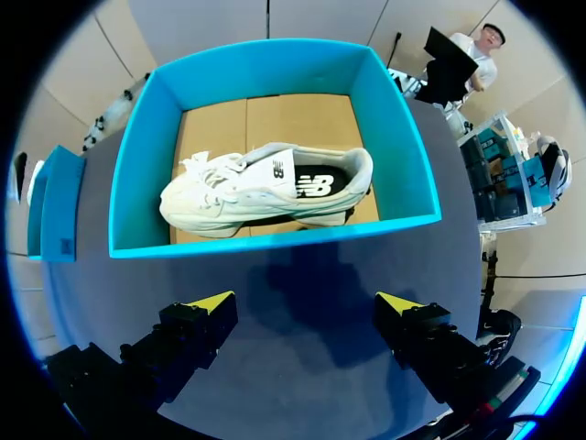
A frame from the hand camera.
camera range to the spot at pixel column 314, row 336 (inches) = 10.8
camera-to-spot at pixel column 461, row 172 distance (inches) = 14.2
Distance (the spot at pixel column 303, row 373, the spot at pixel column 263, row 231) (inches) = 10.1
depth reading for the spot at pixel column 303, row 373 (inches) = 10.4
